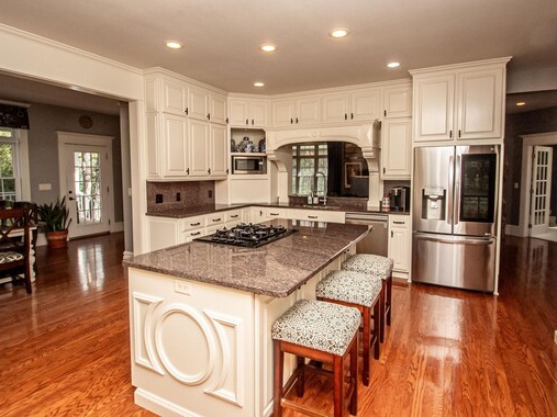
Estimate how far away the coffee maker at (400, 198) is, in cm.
416.4
